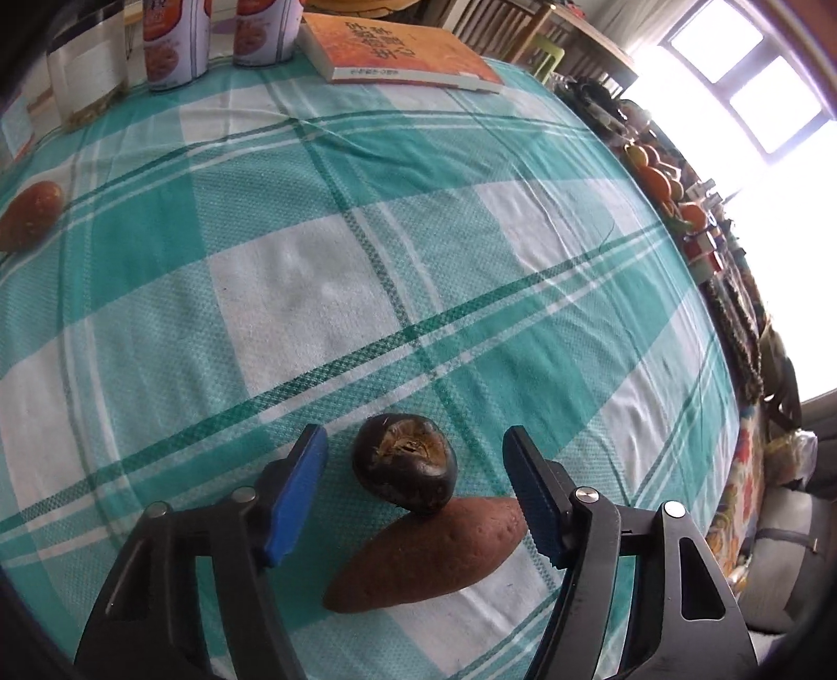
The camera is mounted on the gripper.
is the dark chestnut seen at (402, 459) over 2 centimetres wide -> yes
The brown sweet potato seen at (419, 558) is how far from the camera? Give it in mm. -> 95
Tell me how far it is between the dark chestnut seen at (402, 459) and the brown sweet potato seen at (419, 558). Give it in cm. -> 3.7
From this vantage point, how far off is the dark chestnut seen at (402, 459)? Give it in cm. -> 10.6
